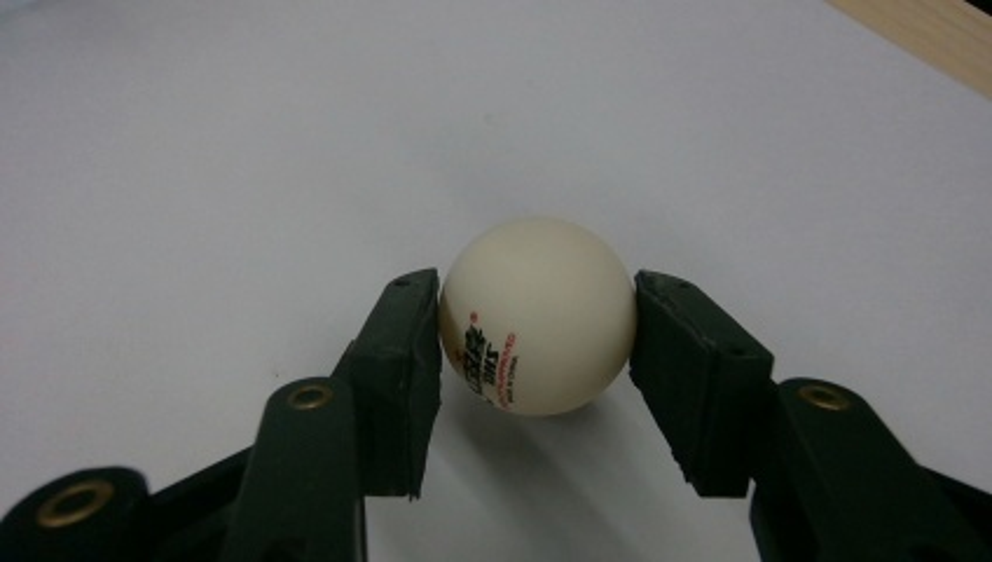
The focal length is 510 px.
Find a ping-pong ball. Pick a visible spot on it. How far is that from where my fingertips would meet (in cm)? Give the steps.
Where the fingertips would meet: at (535, 310), depth ≈ 11.2 cm
Ping-pong ball: at (539, 310), depth ≈ 8.0 cm
Forward = object depth - fingertip depth = 8.0 - 11.2 = -3.2 cm
Right of the fingertips ≈ -0.2 cm
Down from the fingertips ≈ -0.2 cm
Straight-line distance = sqrt(forward^2 + right^2 + down^2) = sqrt((-3.2)^2 + (-0.2)^2 + (-0.2)^2) = 3.2 cm
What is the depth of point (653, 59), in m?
0.176
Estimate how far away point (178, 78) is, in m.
0.156
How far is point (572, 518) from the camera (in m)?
0.111
